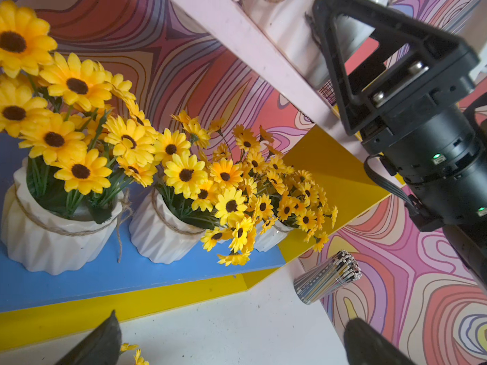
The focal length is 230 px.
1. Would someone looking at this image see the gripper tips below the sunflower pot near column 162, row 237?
Yes
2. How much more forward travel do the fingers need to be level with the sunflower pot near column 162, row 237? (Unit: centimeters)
16.2 cm
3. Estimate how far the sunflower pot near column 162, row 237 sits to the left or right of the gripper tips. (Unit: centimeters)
Left 8.1 cm
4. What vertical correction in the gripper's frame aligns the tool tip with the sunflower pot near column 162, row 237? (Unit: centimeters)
Down 7.1 cm
